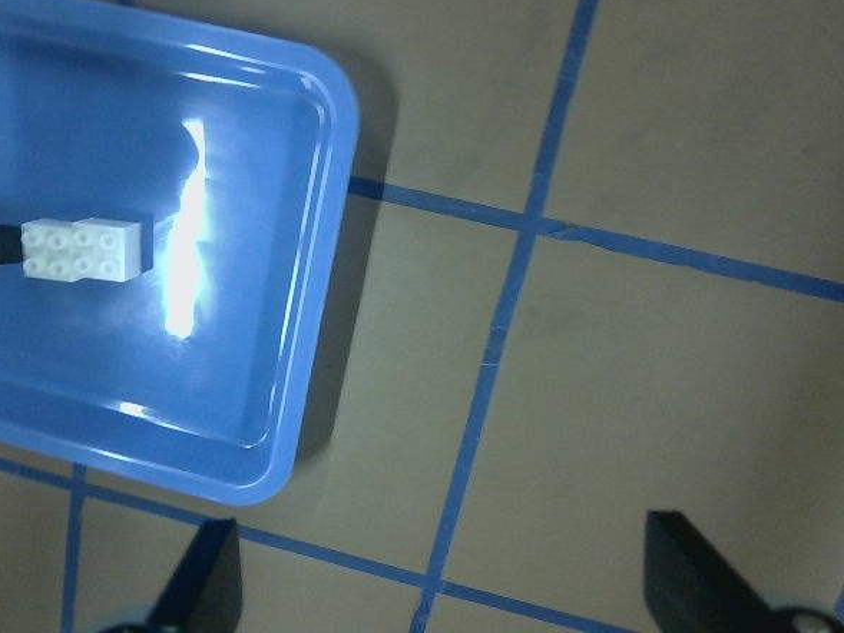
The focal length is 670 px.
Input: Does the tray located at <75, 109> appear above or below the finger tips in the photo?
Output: Above
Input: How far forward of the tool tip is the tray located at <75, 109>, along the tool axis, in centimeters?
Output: 24.2 cm
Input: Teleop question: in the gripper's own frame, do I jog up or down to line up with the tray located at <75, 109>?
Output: Up
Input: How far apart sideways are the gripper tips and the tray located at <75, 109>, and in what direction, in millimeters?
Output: Left: 194 mm
